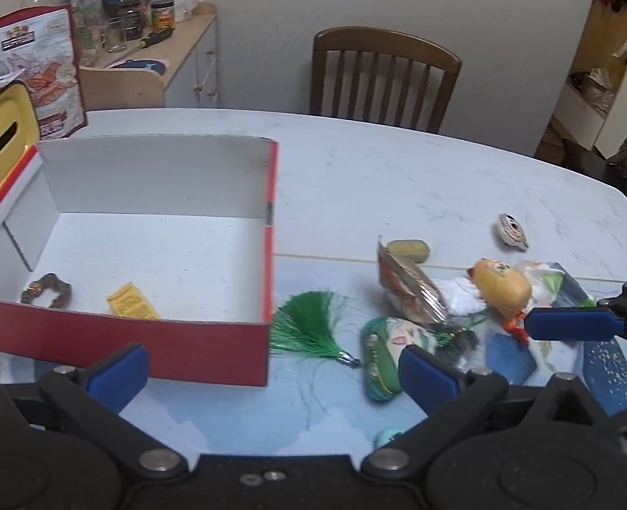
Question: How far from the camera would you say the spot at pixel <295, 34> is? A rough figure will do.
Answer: Depth: 1.09 m.

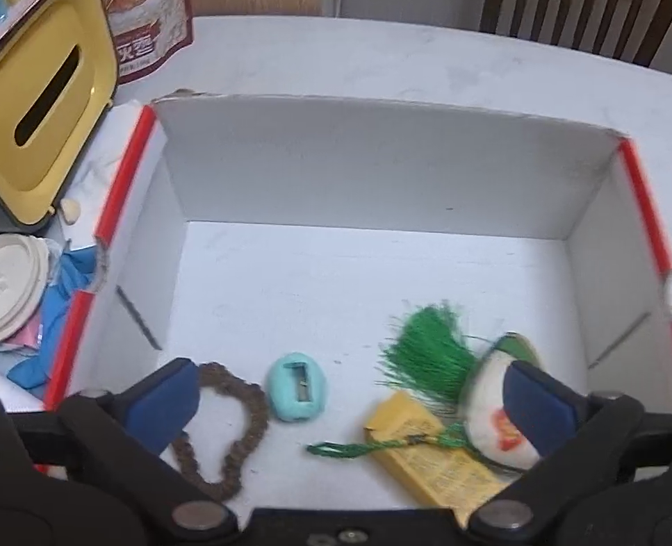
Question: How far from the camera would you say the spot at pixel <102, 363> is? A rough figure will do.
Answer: Depth: 0.22 m.

